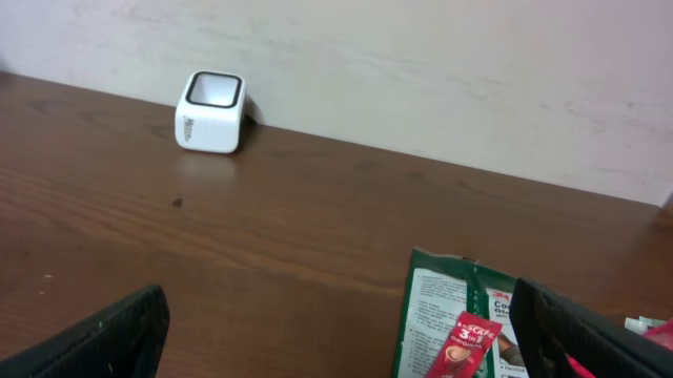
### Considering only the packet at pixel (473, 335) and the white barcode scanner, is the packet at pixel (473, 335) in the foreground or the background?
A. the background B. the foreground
B

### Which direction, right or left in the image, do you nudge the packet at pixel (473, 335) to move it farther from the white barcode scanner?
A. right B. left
A

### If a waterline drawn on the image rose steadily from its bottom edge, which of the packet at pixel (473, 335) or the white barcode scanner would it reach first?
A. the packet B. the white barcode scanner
A

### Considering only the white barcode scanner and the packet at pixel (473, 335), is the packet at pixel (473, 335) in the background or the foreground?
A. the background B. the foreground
B

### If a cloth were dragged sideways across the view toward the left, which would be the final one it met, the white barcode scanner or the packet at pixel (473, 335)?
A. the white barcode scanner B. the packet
A

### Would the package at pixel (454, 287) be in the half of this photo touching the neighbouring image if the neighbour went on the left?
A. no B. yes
A

